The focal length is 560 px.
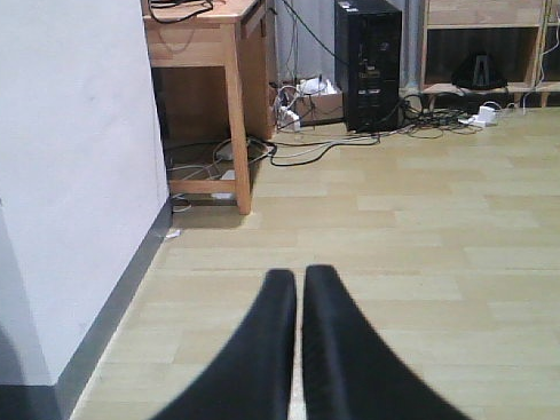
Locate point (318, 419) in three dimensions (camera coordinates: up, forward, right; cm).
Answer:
(-3.1, 8.8, 0.6)

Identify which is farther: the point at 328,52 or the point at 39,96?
the point at 328,52

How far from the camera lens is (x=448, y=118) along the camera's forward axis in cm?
289.5

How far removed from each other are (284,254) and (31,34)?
1.027 metres

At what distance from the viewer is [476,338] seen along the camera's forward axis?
146.2 centimetres

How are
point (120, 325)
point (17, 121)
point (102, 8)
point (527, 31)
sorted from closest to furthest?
point (17, 121) → point (102, 8) → point (120, 325) → point (527, 31)

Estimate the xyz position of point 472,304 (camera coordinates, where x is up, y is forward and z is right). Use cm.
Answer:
(-26.1, 157.8, 52.9)

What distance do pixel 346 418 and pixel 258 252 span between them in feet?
5.953

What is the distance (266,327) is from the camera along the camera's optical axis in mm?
98

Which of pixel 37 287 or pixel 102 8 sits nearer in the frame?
pixel 37 287

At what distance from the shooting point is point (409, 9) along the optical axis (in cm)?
319.6

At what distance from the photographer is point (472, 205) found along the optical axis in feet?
6.856

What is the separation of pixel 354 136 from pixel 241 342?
2739mm

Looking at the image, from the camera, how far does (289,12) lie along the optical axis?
3235mm

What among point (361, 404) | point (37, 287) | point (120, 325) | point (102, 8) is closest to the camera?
point (361, 404)

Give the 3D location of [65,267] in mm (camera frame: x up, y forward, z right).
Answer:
(-124, 1288, -470)

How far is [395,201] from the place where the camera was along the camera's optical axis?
7.025ft

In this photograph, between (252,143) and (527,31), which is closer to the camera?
(252,143)

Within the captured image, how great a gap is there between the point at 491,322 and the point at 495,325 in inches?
0.65

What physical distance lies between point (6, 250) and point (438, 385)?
0.953 m

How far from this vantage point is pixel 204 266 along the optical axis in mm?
1836

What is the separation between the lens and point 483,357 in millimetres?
1401

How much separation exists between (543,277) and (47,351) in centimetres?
133.4
